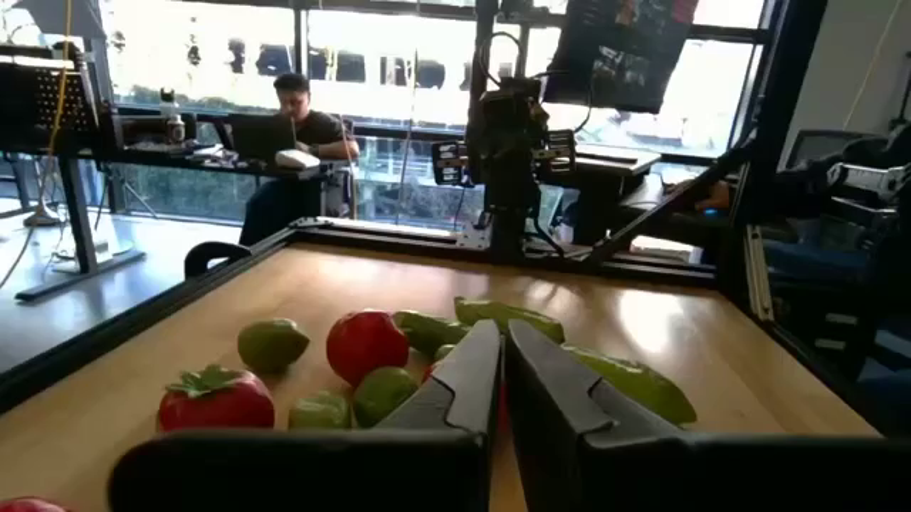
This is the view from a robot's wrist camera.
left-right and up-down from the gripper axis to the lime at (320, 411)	Left 11 cm, then down 15 cm
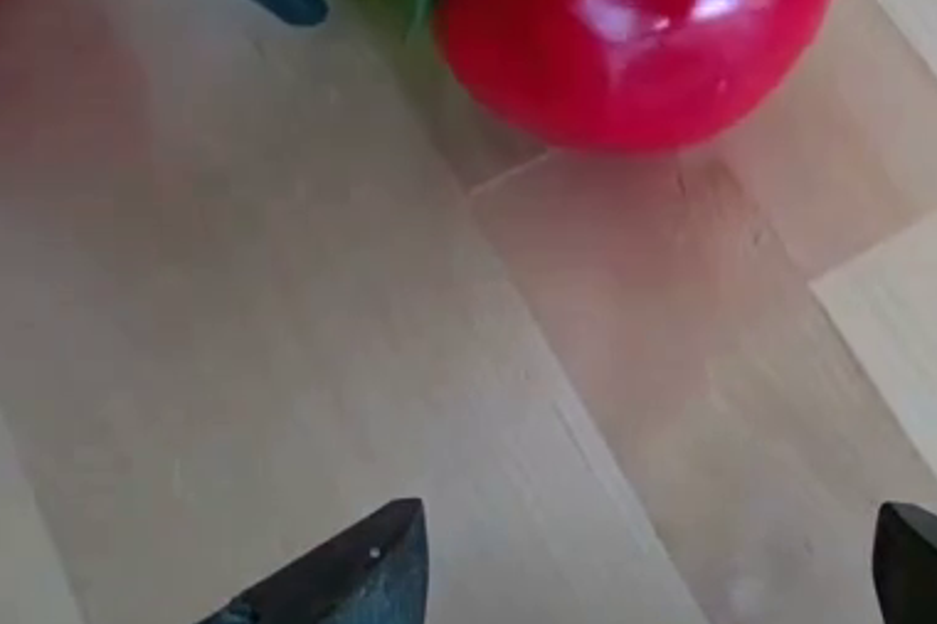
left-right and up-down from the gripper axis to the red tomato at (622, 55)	Left 1 cm, then up 6 cm
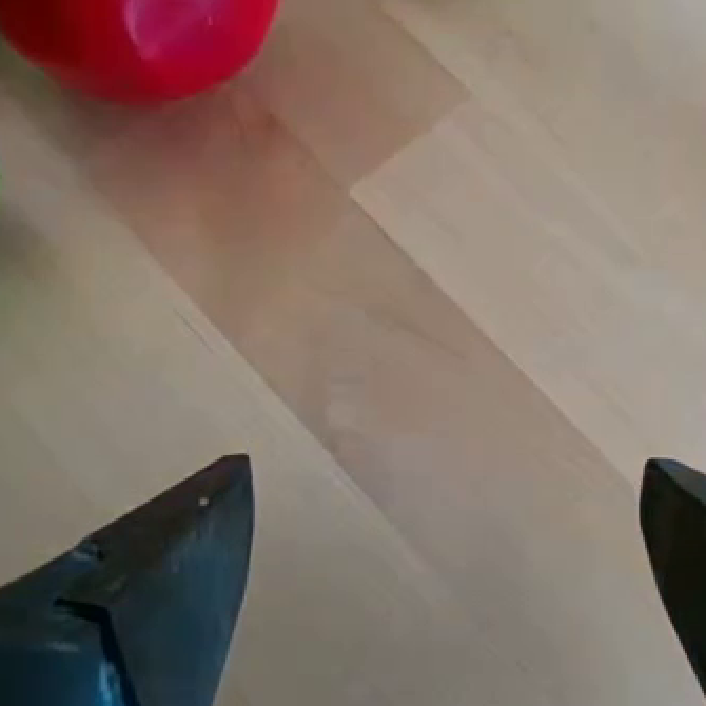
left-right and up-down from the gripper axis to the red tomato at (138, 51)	Left 7 cm, then up 7 cm
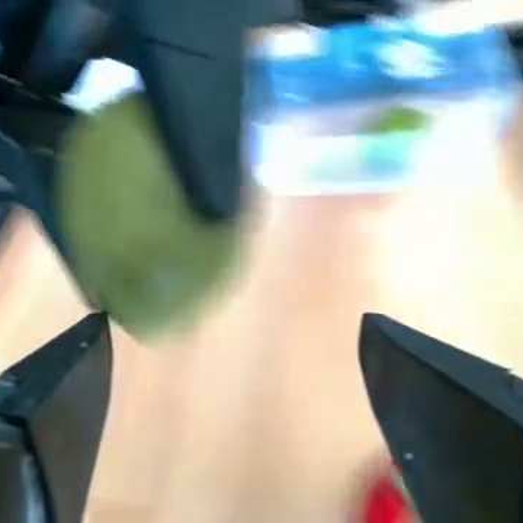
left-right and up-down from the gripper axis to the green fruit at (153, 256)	Left 2 cm, then up 2 cm
